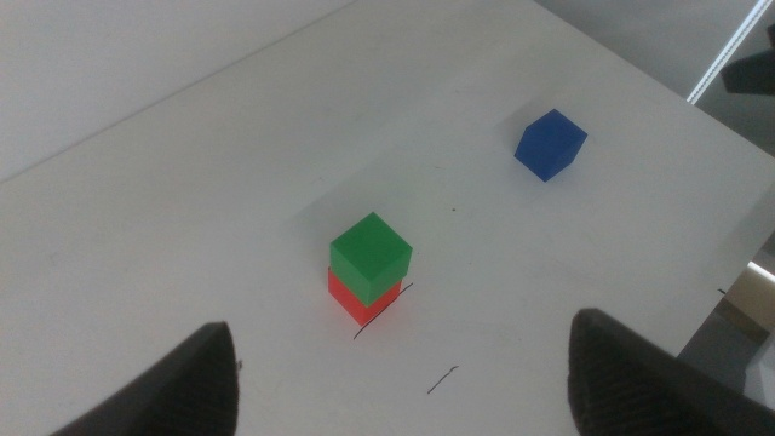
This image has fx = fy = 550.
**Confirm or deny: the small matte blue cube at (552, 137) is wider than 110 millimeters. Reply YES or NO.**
NO

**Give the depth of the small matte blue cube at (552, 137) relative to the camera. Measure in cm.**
The camera is 60.9 centimeters from the small matte blue cube at (552, 137).

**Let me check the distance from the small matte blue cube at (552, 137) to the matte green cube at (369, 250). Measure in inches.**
It's about 11.0 inches.

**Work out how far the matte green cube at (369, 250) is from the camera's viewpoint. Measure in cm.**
Estimated at 45.0 centimeters.

